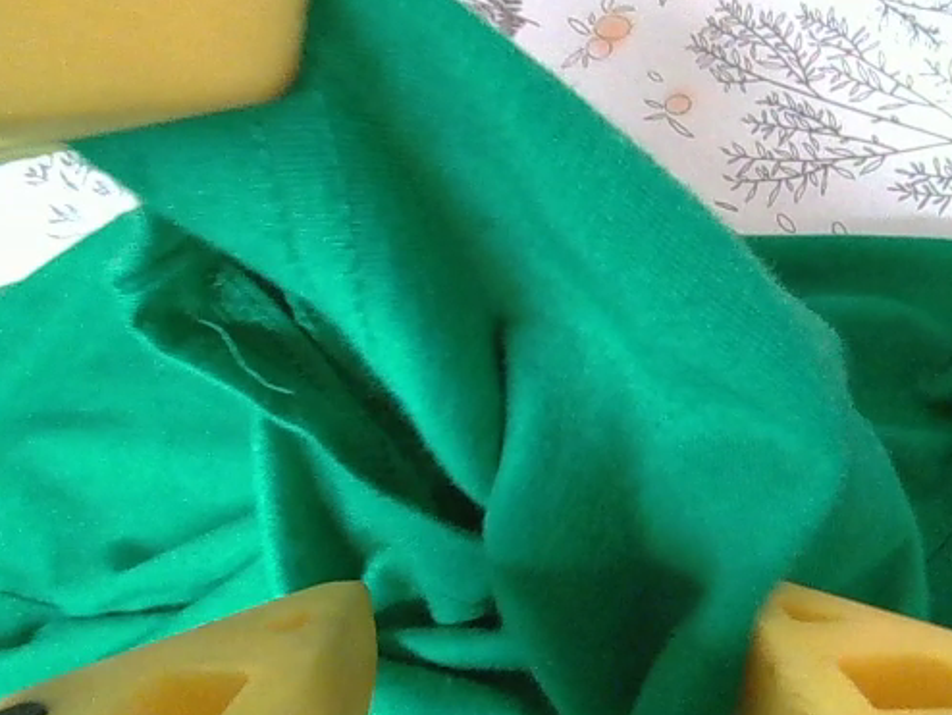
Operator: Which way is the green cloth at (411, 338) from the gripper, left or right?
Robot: left
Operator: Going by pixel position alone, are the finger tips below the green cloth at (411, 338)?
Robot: yes
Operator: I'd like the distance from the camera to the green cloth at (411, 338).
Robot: 8 centimetres
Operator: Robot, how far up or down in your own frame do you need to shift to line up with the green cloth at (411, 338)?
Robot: up: 4 centimetres
